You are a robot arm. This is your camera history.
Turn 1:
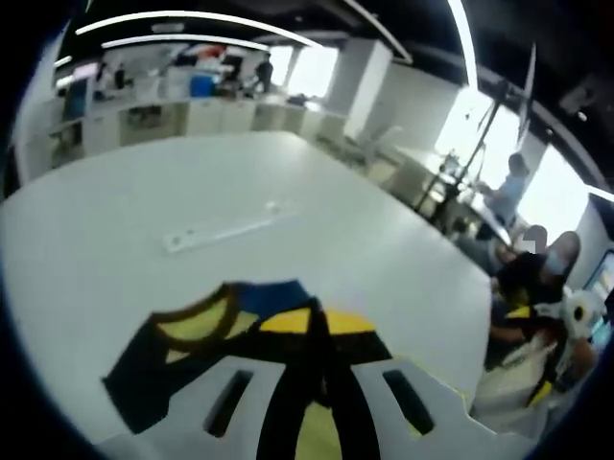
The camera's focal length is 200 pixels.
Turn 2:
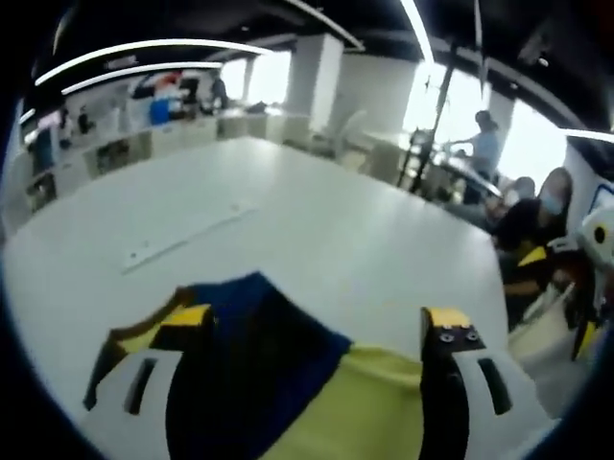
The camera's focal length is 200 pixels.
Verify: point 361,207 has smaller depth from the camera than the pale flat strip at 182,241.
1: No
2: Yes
1
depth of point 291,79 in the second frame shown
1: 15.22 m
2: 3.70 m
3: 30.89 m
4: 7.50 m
2
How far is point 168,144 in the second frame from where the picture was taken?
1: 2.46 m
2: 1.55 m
2
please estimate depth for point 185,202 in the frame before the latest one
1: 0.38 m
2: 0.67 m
1
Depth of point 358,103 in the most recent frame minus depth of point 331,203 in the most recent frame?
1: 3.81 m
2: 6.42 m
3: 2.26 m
1
